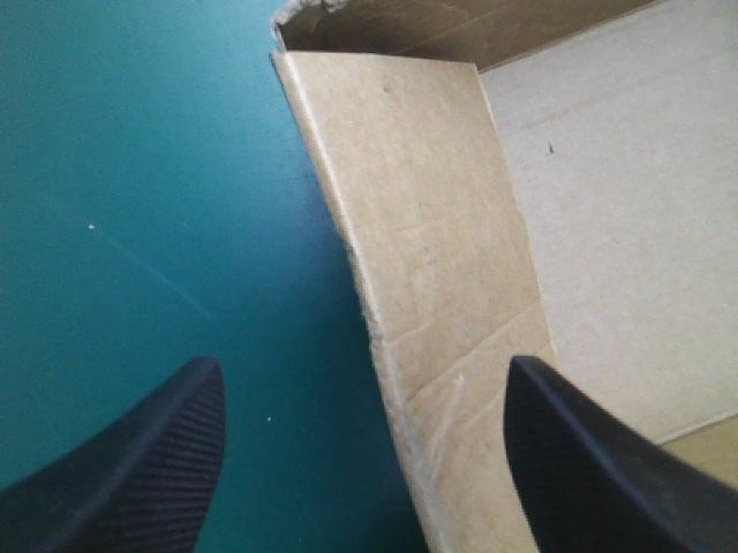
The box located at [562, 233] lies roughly 0.156 meters from the fingertips.
